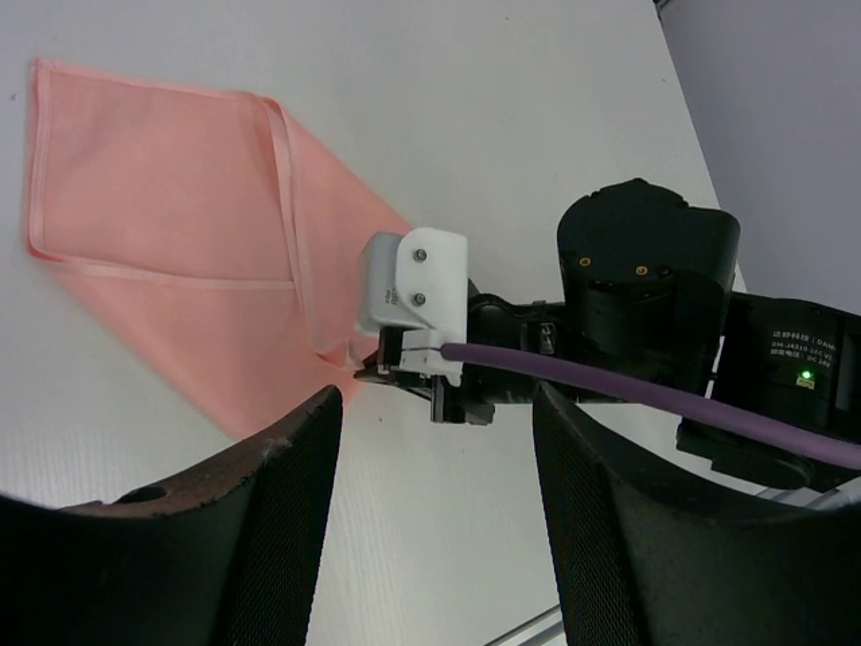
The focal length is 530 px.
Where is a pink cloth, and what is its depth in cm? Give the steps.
Location: (190, 211)
Edge pixels: (34, 71), (357, 364)
Apparent size = √((357 − 34)² + (364 − 71)²) = 436 px
Physical size ≈ 31.9 cm
Depth = focal length × physical size ÷ apparent size = 530 × 31.9 ÷ 436 = 38.8 cm
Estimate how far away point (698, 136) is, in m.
0.801
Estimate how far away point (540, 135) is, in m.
0.601
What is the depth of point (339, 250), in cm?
46.0
